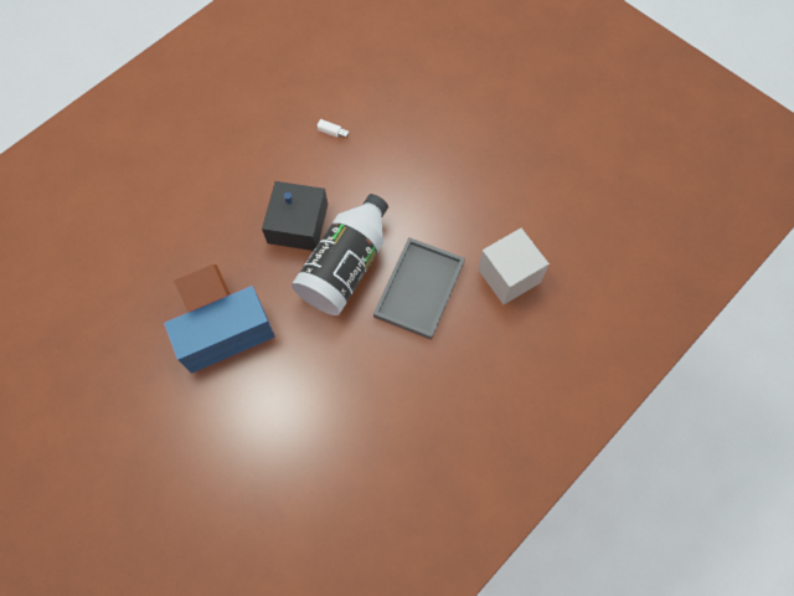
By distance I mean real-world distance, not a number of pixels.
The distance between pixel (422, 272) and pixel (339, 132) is 9 in.
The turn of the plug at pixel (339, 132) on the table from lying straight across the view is 24 deg.
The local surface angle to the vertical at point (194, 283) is 64 deg.
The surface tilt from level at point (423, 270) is 0 deg.
